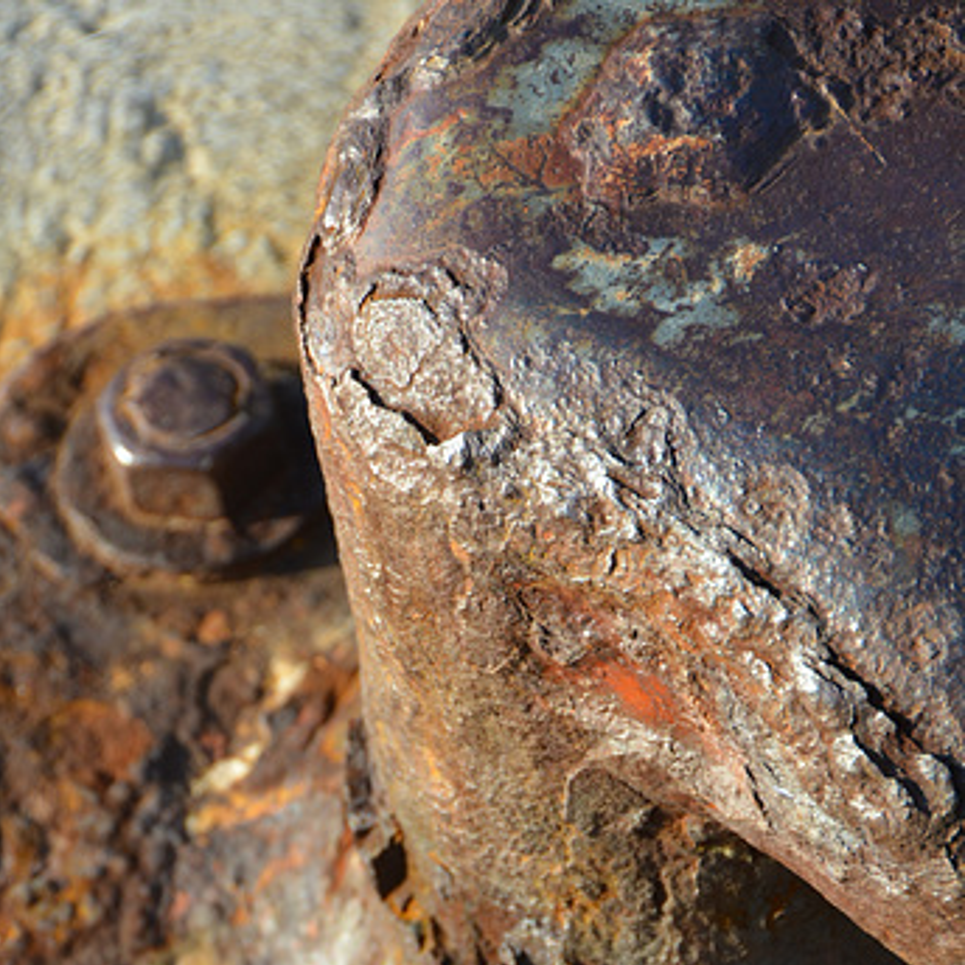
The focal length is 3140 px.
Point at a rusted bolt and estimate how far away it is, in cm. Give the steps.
Pixel: (186, 461)
Edges: (57, 500), (304, 424)
Size in pixels = √((304 − 57)² + (500 − 424)²) = 258 px
Real size ≈ 4.0 cm
Depth = focal length × real size / size in pixels = 3140 × 4.0 / 258 = 48.7 cm
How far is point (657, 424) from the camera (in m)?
0.338
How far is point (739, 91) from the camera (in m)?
0.346
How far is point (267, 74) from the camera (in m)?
0.548
